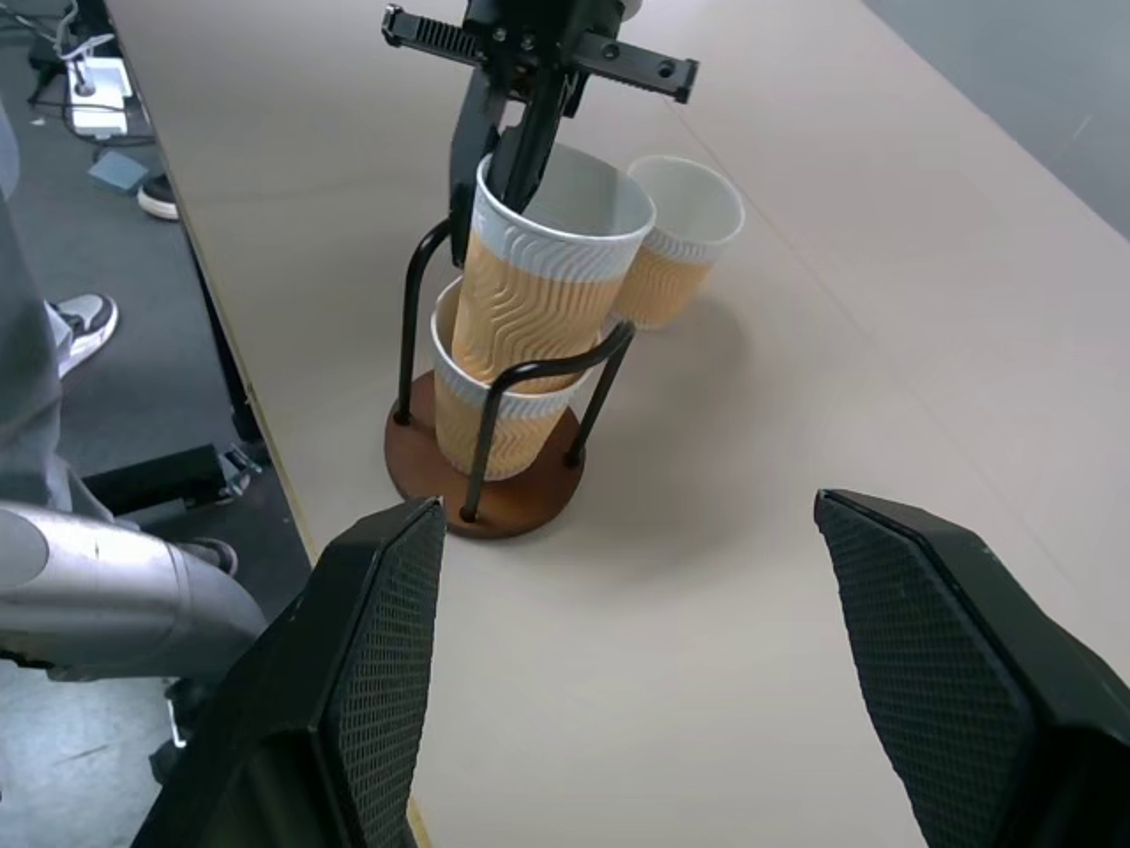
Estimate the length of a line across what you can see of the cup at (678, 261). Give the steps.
Physical size ≈ 9.3 cm
Edges: (672, 318), (690, 160)
Size in the image = √((690 − 672)² + (318 − 160)²) = 159 px
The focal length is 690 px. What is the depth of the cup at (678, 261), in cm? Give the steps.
Distance from the camera = focal length × physical size / size in the image = 690 × 9.3 / 159 = 40.4 cm
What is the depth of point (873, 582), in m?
0.087
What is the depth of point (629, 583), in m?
0.343
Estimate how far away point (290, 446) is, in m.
0.338
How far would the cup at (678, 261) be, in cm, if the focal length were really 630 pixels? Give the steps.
Distance from the camera = focal length × physical size / size in the image = 630 × 9.3 / 159 = 36.8 cm
